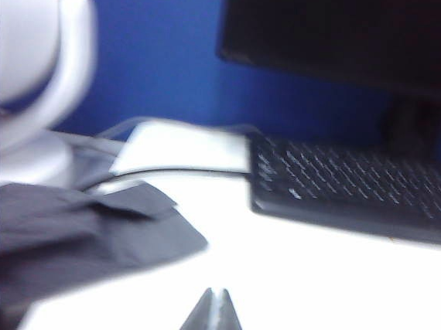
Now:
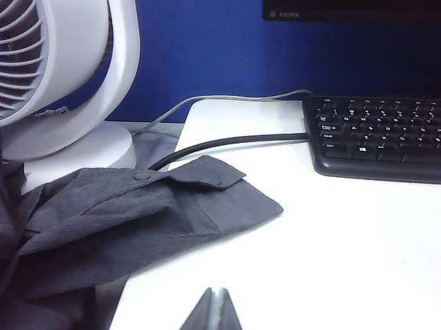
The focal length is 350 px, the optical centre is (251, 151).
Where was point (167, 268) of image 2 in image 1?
[80, 297]
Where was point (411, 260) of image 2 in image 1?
[323, 304]
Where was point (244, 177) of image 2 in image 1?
[176, 207]
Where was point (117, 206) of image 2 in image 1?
[36, 227]
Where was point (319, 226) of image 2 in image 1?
[244, 264]
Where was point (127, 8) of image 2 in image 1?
[83, 24]
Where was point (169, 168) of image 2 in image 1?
[101, 187]
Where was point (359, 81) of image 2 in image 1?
[302, 126]
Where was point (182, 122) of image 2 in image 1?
[124, 141]
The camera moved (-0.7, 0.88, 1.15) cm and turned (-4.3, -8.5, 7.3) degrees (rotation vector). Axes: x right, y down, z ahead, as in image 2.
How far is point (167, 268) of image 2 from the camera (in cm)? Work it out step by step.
In image 1: (80, 297)
Lens distortion: small
Corrected for the turn = (80, 297) rotated by (4.3, 8.5, -7.3) degrees = (160, 276)
Parallax in y = 276 − 268 = 8 px, too small to triangulate
Depth ≈ 24.1 cm
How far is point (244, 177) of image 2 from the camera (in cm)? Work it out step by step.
In image 1: (176, 207)
Lens distortion: small
Corrected for the turn = (176, 207) rotated by (4.3, 8.5, -7.3) degrees = (235, 185)
Parallax in x = 235 − 244 = -9 px, too small to triangulate
Depth ≈ 34.6 cm
